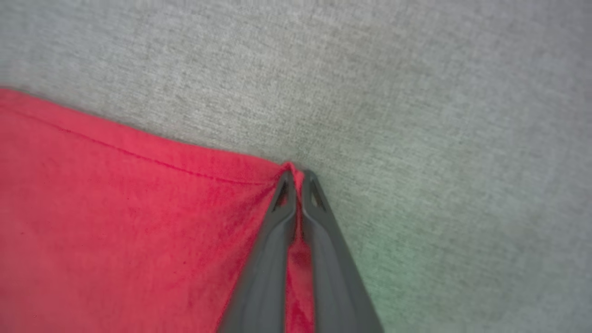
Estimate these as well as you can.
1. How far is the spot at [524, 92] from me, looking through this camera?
From the viewpoint of this photo, the spot at [524, 92] is 0.092 m away.
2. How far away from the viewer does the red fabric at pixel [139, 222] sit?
The camera sees the red fabric at pixel [139, 222] at a depth of 0.094 m.
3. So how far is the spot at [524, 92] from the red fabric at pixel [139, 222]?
The distance of the spot at [524, 92] from the red fabric at pixel [139, 222] is about 0.172 m.
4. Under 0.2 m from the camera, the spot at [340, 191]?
Yes
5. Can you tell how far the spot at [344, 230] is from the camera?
Seen from the camera, the spot at [344, 230] lies at a depth of 0.096 m.
